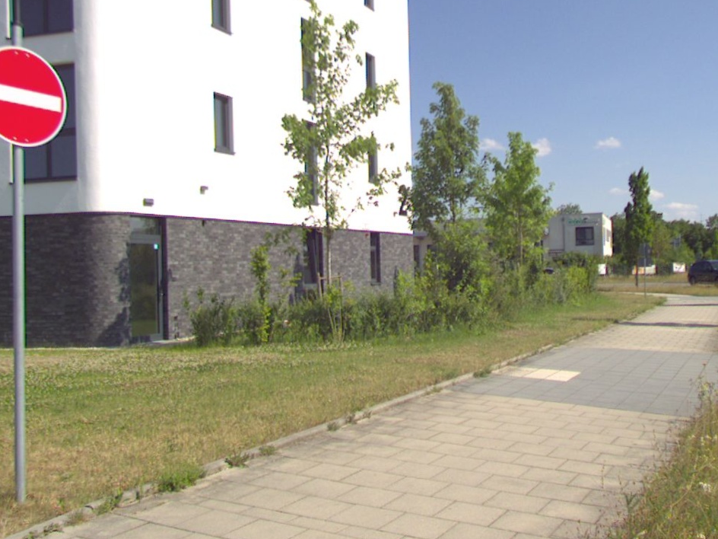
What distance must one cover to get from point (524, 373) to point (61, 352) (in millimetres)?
10225

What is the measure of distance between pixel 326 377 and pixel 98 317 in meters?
8.93

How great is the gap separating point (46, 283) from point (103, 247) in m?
1.55

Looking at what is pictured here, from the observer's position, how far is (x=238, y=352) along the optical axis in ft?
44.5

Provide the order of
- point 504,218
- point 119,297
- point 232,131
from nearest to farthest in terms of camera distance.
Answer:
point 119,297 → point 232,131 → point 504,218

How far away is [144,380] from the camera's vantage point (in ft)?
33.0

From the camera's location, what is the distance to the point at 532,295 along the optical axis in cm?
2306

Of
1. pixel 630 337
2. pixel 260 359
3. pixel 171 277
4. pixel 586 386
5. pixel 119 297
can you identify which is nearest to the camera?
pixel 586 386

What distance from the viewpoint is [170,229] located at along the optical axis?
18.3m

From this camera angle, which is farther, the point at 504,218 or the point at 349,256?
the point at 504,218

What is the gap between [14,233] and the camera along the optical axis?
1730 cm

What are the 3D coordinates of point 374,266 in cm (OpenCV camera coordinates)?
(61, -10, 2831)

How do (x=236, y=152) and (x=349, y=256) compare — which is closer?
(x=236, y=152)

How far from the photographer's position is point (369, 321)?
47.8ft

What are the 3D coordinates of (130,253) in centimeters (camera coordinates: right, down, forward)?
(-505, -37, 1714)

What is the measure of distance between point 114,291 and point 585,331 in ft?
33.9

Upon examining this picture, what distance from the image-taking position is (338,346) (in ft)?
44.4

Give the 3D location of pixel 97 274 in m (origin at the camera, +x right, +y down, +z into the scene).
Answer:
(-5.61, 0.11, 16.72)

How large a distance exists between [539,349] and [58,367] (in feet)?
25.6

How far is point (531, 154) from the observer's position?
27577 mm

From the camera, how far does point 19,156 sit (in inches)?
695

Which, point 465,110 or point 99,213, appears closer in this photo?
point 99,213

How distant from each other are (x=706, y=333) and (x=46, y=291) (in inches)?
577
